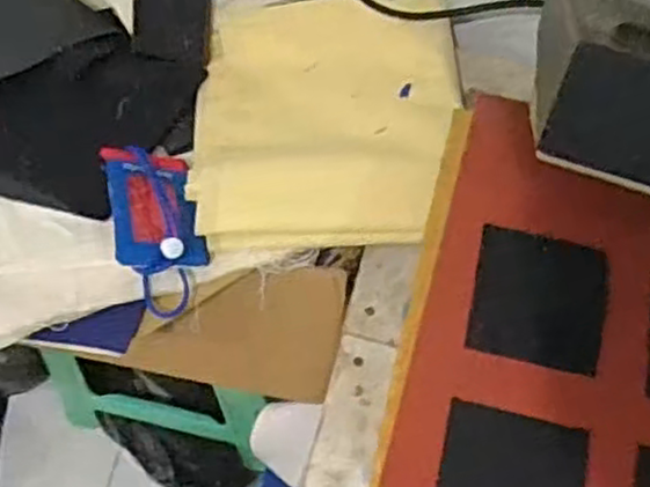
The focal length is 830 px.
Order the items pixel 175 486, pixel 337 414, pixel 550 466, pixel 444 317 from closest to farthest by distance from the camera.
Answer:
1. pixel 550 466
2. pixel 444 317
3. pixel 337 414
4. pixel 175 486

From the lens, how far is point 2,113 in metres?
0.806

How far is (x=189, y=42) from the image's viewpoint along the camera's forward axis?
81.9 cm

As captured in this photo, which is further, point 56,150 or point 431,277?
point 56,150

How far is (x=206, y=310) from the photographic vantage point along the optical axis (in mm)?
723

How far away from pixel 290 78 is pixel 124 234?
23.7 cm

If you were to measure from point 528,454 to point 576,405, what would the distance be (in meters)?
0.047

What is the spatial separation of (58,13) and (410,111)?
0.376 meters

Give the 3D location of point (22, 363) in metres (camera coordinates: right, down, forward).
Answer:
(-0.459, 0.184, 1.267)

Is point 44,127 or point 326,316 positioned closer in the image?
point 326,316

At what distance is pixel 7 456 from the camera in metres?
1.239

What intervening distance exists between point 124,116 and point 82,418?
59.8 centimetres

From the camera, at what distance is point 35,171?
0.804m

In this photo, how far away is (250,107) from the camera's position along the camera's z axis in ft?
2.592

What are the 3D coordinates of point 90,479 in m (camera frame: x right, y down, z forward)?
(-0.345, 0.348, 1.219)

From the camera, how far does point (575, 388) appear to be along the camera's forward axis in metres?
0.534

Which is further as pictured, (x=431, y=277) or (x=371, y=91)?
(x=371, y=91)

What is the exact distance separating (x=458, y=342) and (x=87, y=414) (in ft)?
2.738

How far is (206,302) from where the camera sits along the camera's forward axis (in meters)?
0.712

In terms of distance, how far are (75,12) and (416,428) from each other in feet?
1.868

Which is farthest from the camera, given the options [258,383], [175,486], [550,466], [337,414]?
[175,486]

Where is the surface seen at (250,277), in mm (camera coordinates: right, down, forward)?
(-64, 29, 713)

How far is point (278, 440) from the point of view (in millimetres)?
1086
